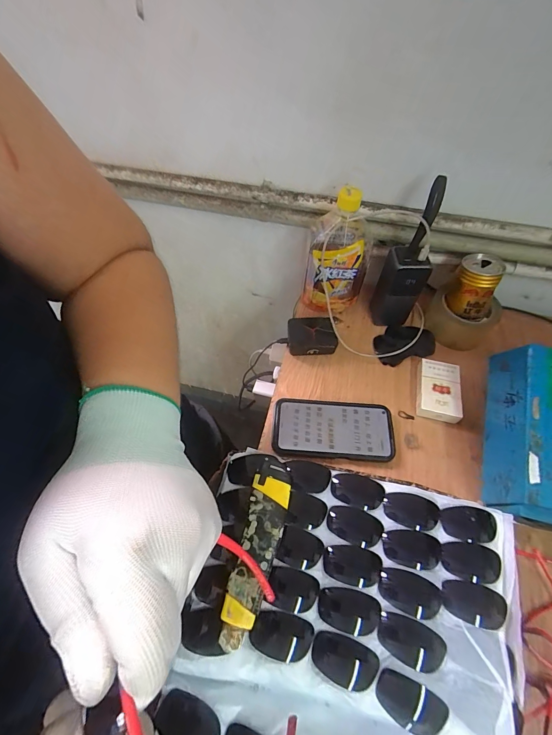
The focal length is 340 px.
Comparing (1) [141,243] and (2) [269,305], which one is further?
(2) [269,305]

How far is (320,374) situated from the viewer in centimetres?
53.0

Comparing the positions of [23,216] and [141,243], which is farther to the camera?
[141,243]

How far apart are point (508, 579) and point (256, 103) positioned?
62.7 cm

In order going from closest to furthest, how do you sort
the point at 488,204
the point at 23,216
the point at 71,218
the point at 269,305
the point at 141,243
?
the point at 23,216
the point at 71,218
the point at 141,243
the point at 488,204
the point at 269,305

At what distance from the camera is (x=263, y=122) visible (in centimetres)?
48.4

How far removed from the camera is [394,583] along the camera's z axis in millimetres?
340

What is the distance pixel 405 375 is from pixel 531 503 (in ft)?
0.755

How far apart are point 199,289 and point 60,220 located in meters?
0.574

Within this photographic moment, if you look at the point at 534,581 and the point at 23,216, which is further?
the point at 534,581

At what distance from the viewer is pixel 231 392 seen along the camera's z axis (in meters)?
1.194

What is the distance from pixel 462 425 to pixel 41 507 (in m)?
0.504

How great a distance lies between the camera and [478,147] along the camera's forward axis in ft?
1.495

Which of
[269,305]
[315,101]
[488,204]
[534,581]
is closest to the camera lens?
[534,581]

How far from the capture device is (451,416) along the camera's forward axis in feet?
1.566

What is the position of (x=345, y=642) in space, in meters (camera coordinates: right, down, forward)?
(0.065, 0.257, 0.317)

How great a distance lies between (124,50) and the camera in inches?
16.98

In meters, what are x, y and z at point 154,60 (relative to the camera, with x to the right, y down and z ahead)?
(-0.155, -0.392, 0.431)

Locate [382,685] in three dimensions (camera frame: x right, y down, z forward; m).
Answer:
(0.095, 0.282, 0.300)

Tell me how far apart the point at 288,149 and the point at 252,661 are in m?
0.628

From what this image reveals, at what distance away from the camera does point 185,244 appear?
682mm

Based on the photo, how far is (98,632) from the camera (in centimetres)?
13.0

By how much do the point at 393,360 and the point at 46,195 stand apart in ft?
1.580
